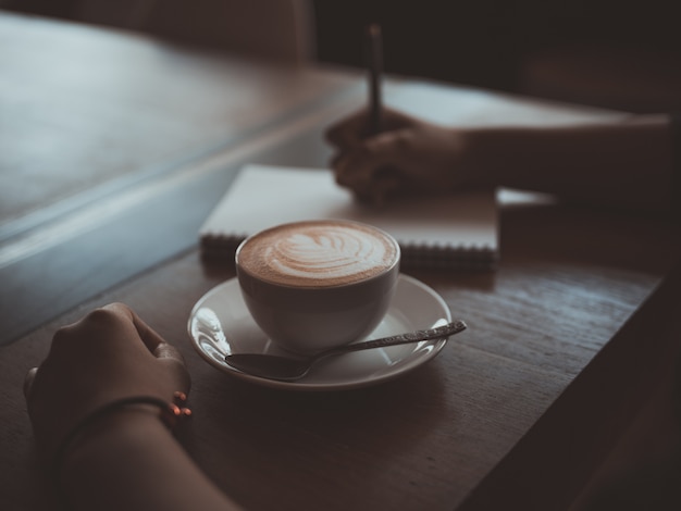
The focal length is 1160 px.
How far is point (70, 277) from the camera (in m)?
0.786
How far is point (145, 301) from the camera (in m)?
0.750
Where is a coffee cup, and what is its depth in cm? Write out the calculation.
Position in the image: (317, 281)
Edges: (240, 289), (397, 274)
Size in the image = √((397 − 240)² + (289 − 274)²) = 158 px
Real size ≈ 8.8 cm
Distance = focal length × real size ÷ size in the image = 1160 × 8.8 ÷ 158 = 64.6 cm
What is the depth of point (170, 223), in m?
0.876
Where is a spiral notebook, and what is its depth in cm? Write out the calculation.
Position in the image: (323, 198)
Edges: (219, 202), (497, 233)
Size in the image = √((497 − 219)² + (233 − 202)²) = 280 px
Real size ≈ 20.8 cm
Distance = focal length × real size ÷ size in the image = 1160 × 20.8 ÷ 280 = 86.2 cm
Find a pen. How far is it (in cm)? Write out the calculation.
Position in the image: (374, 76)
Edges: (374, 23), (374, 134)
Size in the image = 134 − 23 = 111 px
Real size ≈ 8.6 cm
Distance = focal length × real size ÷ size in the image = 1160 × 8.6 ÷ 111 = 89.9 cm
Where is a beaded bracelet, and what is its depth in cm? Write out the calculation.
Position in the image: (116, 404)
Edges: (57, 449), (186, 396)
Size in the image = √((186 − 57)² + (449 − 396)²) = 139 px
Real size ≈ 7.1 cm
Distance = focal length × real size ÷ size in the image = 1160 × 7.1 ÷ 139 = 59.3 cm
